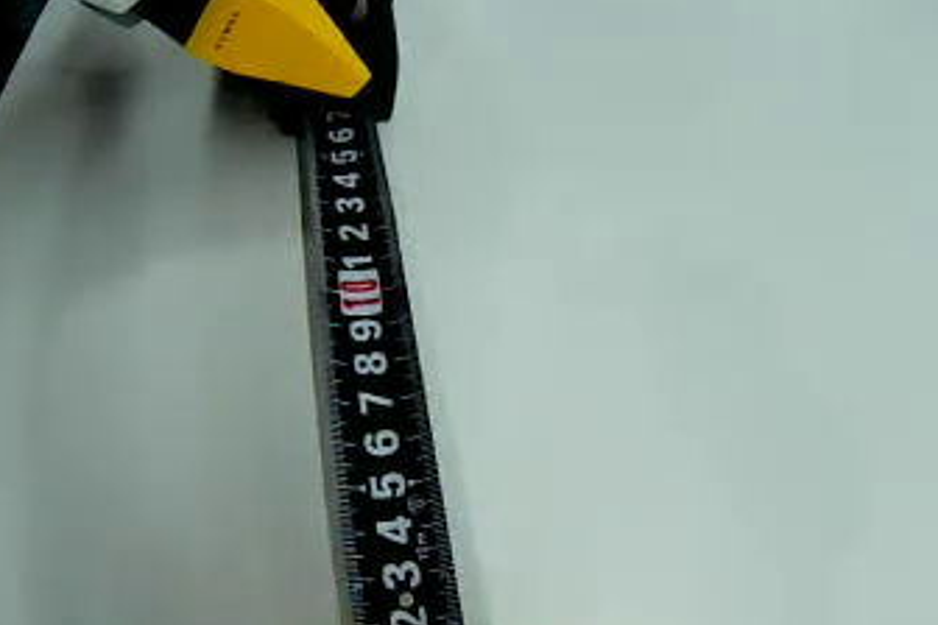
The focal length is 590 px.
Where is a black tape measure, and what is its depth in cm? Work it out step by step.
Pixel: (392, 531)
Edge pixels: (323, 426), (425, 409)
Size in the image = sqrt((425 - 323)**2 + (426 - 409)**2) = 103 px
Real size ~ 2.2 cm
Distance from the camera = focal length * real size / size in the image = 590 * 2.2 / 103 = 12.6 cm
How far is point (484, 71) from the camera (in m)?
0.184
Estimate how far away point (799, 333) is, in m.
0.149
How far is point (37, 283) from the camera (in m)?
0.164
